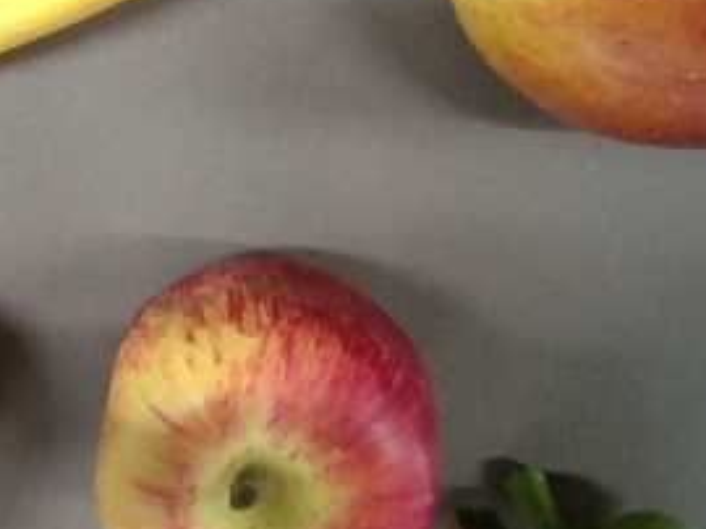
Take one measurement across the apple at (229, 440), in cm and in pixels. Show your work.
Actual size ≈ 6.3 cm
Edge pixels: (106, 416), (437, 482)
Size in the image = √((437 − 106)² + (482 − 416)²) = 338 px
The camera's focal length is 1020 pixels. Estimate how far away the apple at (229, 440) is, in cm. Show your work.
Distance from the camera = focal length × actual size / size in the image = 1020 × 6.3 / 338 = 19.0 cm
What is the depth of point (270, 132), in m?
0.237
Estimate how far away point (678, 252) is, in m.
0.233
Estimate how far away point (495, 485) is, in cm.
24.7
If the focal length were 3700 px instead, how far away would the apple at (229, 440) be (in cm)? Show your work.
Distance from the camera = focal length × actual size / size in the image = 3700 × 6.3 / 338 = 69.0 cm
